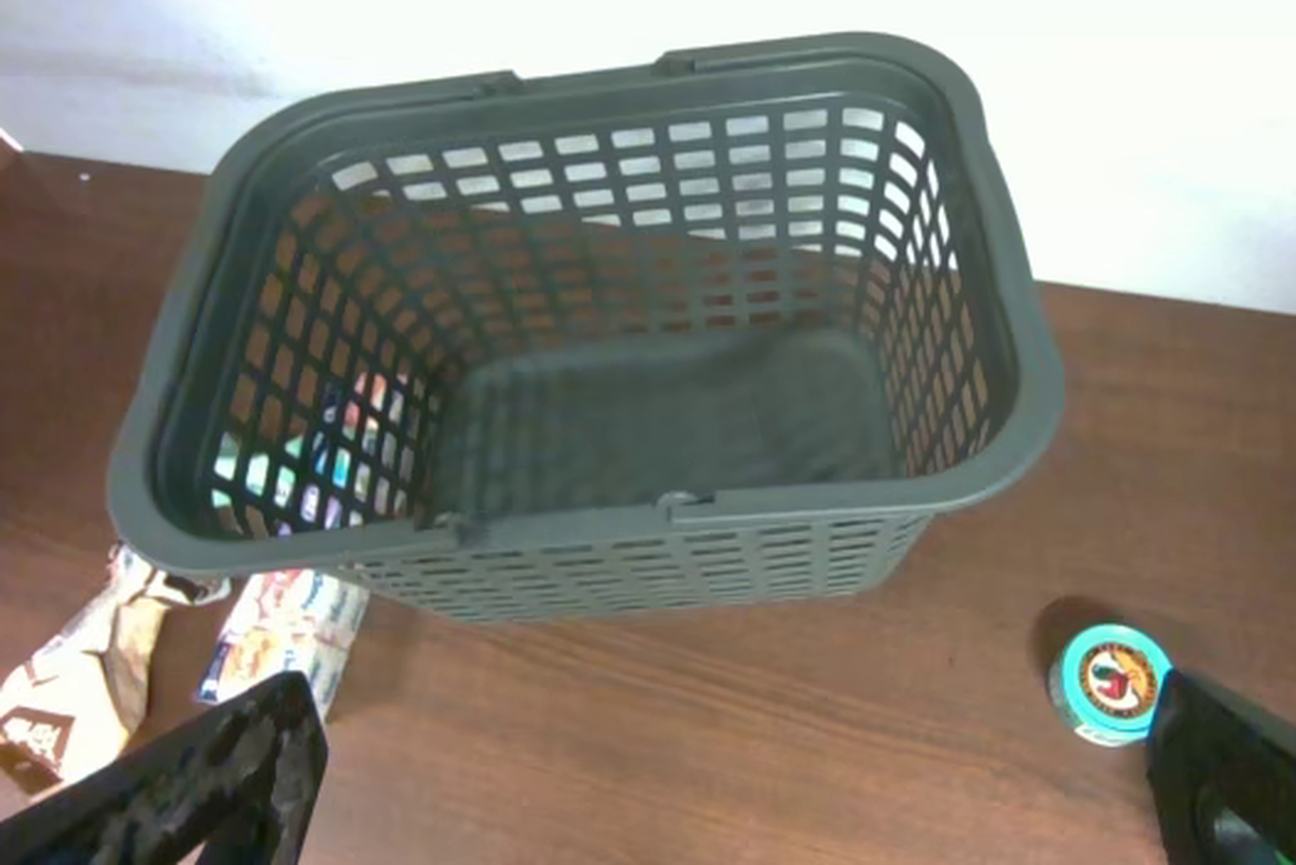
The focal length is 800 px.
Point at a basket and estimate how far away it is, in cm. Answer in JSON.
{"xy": [604, 351], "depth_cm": 68.0}
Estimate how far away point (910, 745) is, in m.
0.540
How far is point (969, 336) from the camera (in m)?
0.418
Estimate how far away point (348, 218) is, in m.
0.523
